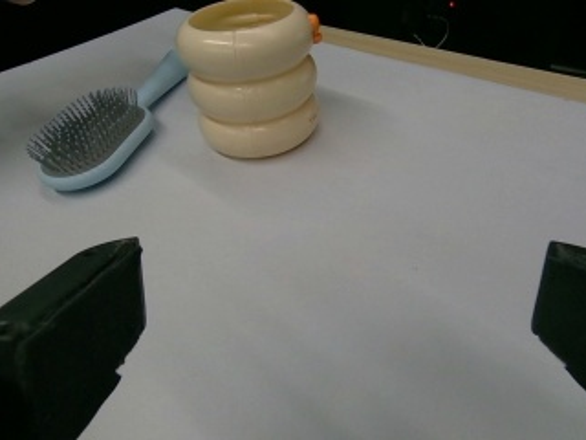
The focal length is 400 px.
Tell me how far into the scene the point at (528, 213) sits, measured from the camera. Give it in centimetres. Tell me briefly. In camera coordinates, the point at (528, 213) has a depth of 24.9 cm.
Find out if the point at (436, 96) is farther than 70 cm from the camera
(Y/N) N
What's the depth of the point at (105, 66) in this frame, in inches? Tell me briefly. The point at (105, 66) has a depth from the camera of 20.4 in.
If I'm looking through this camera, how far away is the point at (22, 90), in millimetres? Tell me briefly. The point at (22, 90) appears at a camera distance of 490 mm.
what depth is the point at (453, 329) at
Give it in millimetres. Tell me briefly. The distance from the camera to the point at (453, 329) is 199 mm.
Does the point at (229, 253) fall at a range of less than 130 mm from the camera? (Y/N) N
